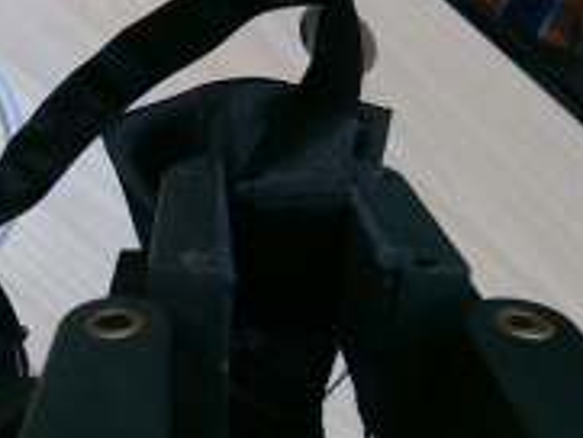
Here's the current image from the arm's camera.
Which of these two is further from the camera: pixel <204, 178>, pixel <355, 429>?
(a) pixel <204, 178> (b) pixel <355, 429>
(b) pixel <355, 429>
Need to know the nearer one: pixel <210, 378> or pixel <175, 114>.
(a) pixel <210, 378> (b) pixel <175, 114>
(a) pixel <210, 378>
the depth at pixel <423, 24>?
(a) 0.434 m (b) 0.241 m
(a) 0.434 m
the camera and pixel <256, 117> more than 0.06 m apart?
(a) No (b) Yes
(b) Yes
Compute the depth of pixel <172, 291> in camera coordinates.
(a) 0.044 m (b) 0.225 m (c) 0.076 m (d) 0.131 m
(c) 0.076 m
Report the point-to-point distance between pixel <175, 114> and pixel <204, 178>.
0.024 m
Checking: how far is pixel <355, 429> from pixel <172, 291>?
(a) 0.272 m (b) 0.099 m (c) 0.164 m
(a) 0.272 m
